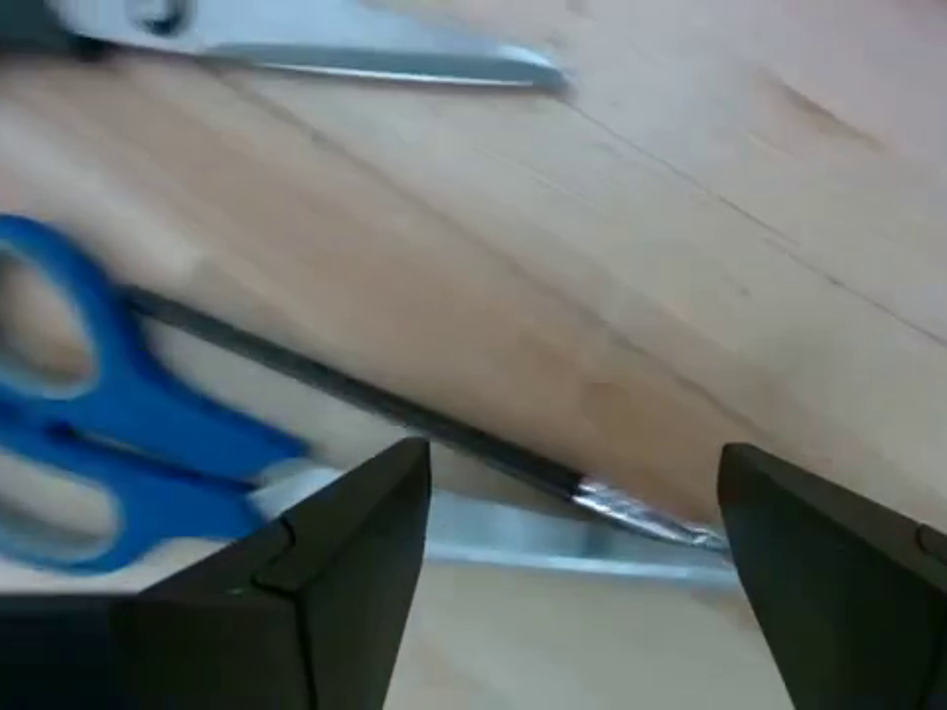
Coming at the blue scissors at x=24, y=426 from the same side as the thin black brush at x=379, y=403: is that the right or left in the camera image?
Right.
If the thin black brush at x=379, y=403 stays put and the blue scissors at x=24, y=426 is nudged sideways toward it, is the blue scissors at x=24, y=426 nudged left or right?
Right.
